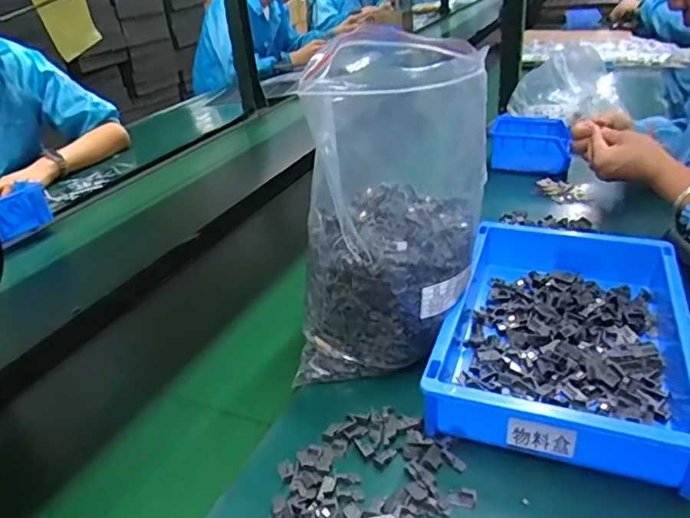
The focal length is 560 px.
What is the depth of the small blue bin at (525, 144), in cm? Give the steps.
Edges: (489, 138), (571, 138)
Real size ≈ 14.5 cm
Size in pixels = 571 − 489 = 82 px
Distance from the camera = focal length × real size / size in pixels = 560 × 14.5 / 82 = 99.0 cm
